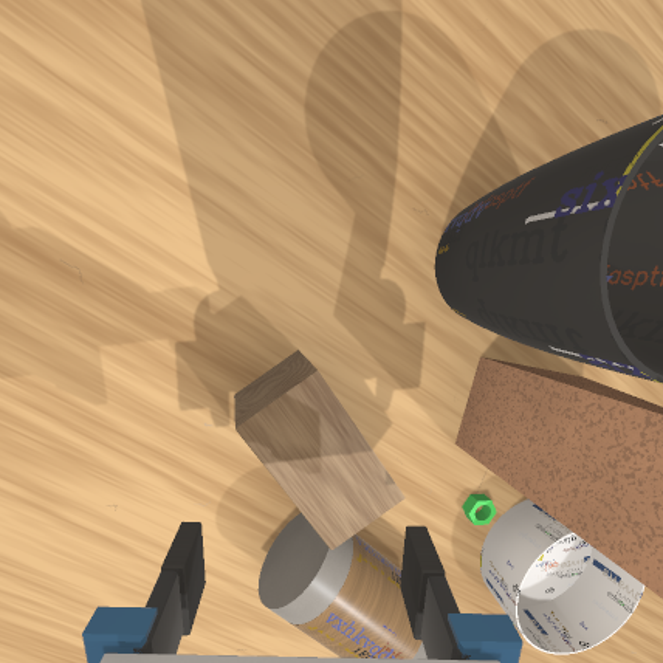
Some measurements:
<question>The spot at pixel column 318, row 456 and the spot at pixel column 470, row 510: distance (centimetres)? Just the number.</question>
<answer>13</answer>
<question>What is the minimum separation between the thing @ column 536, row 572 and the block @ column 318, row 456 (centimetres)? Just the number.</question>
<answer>10</answer>
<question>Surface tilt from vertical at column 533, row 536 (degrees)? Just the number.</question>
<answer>3</answer>
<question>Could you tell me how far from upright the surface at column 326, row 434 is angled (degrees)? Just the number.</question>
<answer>90</answer>
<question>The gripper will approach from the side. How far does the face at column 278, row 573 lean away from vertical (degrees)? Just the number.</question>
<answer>0</answer>
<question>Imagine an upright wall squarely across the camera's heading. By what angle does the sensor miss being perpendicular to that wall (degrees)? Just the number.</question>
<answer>15</answer>
